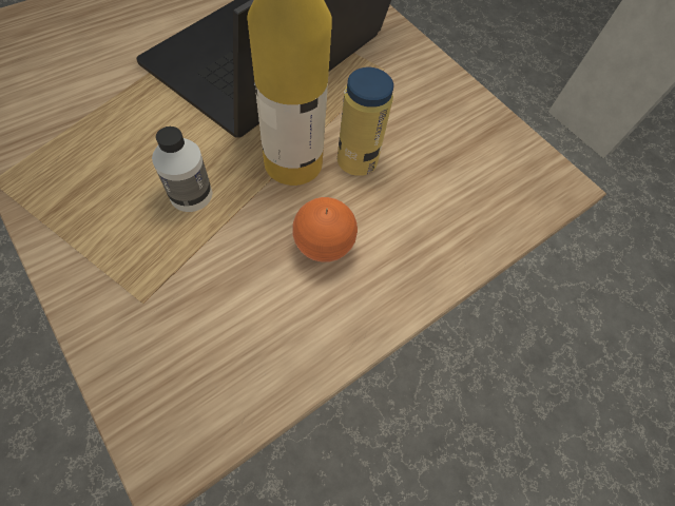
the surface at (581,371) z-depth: 1.429 m.
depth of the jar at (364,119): 0.555 m.
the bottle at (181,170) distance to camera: 0.536 m.
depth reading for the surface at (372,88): 0.537 m.
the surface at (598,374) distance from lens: 1.428 m.
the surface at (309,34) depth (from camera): 0.438 m.
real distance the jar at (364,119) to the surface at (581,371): 1.285 m.
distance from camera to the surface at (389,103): 0.553 m.
